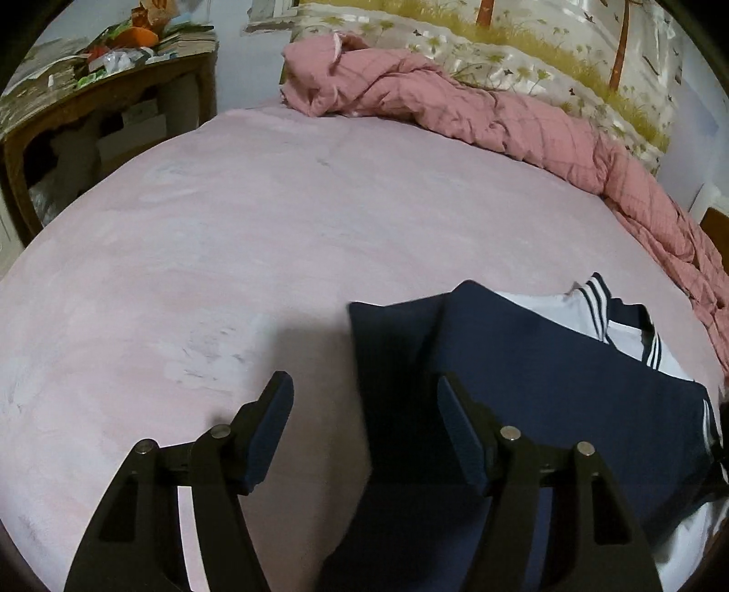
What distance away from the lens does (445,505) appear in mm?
97

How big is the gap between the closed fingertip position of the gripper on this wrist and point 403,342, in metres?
0.041

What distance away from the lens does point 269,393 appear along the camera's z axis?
3.71 inches

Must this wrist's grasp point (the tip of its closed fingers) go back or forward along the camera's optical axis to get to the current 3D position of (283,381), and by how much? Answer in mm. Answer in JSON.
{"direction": "back", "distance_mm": 27}

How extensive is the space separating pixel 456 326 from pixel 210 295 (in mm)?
160

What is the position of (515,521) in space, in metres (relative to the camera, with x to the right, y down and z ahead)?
(0.032, 0.045, 0.038)

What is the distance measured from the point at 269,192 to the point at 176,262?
0.126m

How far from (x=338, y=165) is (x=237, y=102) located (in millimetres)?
996

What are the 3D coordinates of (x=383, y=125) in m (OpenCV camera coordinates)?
(0.045, -0.383, 0.515)

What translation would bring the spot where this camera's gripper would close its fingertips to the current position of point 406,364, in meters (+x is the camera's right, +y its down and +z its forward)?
(0.024, -0.002, 0.021)

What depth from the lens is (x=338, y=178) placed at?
30.6cm

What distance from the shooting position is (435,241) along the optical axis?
247mm

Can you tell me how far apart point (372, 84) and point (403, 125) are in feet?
0.413

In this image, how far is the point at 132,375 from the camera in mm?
123

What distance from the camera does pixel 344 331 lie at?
0.558 feet

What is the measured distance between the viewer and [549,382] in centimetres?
14.4

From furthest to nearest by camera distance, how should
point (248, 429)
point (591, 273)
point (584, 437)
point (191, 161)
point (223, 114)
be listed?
point (223, 114) > point (191, 161) > point (591, 273) > point (584, 437) > point (248, 429)

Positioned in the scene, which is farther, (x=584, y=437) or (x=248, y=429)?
(x=584, y=437)

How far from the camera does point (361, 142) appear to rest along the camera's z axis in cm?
41.2

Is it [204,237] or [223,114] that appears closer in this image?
[204,237]

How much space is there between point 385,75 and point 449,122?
0.187 meters

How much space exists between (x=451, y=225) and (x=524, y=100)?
62.6 centimetres

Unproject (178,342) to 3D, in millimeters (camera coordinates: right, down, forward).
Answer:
(-113, 24, 145)

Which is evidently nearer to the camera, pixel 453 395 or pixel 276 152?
pixel 453 395

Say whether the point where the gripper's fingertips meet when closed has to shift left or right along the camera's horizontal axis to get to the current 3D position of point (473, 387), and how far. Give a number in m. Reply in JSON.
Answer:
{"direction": "right", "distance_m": 0.058}

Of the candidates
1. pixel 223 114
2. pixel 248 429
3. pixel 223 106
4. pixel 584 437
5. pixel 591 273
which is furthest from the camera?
pixel 223 106

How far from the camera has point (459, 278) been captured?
0.219 m
